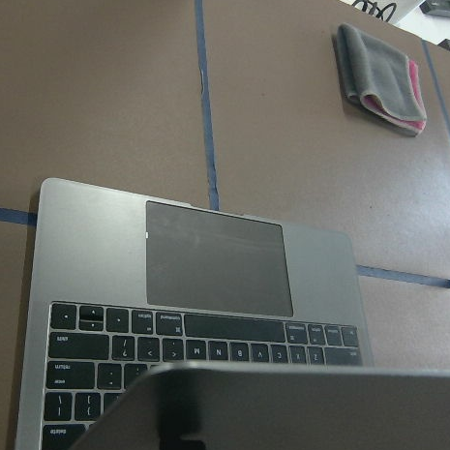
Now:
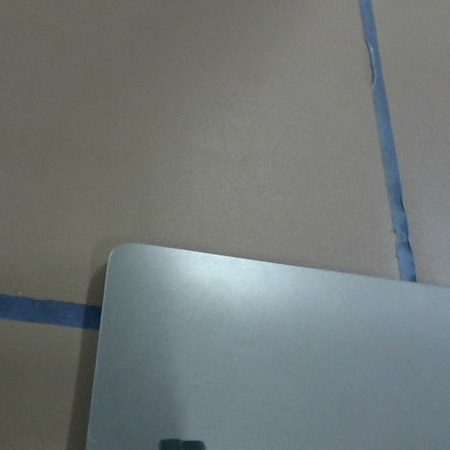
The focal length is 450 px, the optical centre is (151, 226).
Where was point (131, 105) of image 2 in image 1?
[51, 97]
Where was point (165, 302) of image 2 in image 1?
[74, 211]
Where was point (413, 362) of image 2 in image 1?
[212, 248]
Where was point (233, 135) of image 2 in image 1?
[115, 120]
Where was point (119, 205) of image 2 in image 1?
[45, 157]
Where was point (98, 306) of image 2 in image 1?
[35, 213]
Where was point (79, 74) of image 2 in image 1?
[17, 75]
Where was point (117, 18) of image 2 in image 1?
[40, 40]
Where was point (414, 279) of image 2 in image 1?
[217, 208]
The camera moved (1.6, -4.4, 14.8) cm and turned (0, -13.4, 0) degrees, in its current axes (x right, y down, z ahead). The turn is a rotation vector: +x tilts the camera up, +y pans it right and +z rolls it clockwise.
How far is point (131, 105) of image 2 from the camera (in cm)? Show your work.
Match in image 1: (51, 97)
Lens distortion: small
Without the rotation = (51, 97) rotated by (0, 13.4, 0) degrees = (158, 100)
Shift in x = 158 − 131 = 27 px
Pixels from centre = 158 − 151 = 7 px
Depth = (focal length × move right − pixels from centre × move ahead) ÷ shift = (450 × 1.6 − 7 × 14.8) ÷ 27 = (720 − 103.6) ÷ 27 = 616.4 ÷ 27 = 22.8 cm
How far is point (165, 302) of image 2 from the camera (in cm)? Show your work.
Match in image 1: (74, 211)
Lens distortion: small
Without the rotation = (74, 211) rotated by (0, 13.4, 0) degrees = (180, 211)
Shift in y = 211 − 302 = -91 px
Pixels from centre = 211 − 226 = -15 px
Depth = (focal length × move down − pixels from centre × move ahead) ÷ shift = (450 × (-4.4) − (-15) × 14.8) ÷ (-91) = (-1980 − (-222)) ÷ (-91) = -1758 ÷ (-91) = 19.3 cm
